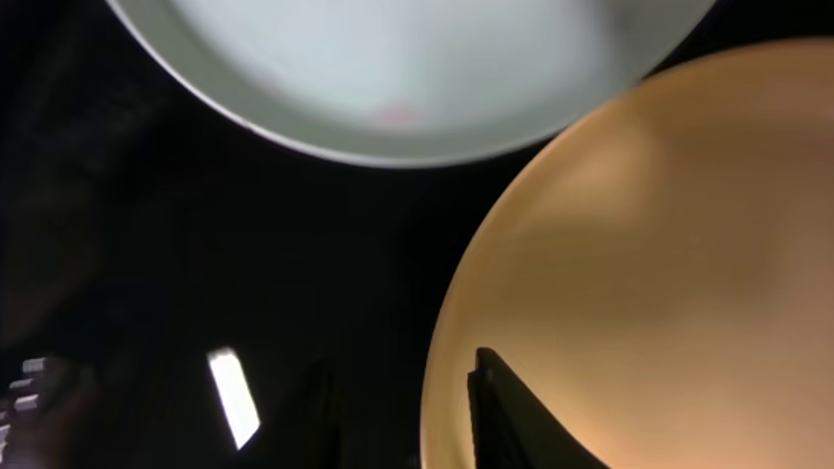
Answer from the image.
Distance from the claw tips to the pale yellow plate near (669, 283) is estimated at 3 inches.
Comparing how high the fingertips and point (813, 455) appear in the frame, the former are higher.
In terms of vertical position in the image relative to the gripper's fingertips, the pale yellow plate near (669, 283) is further up.
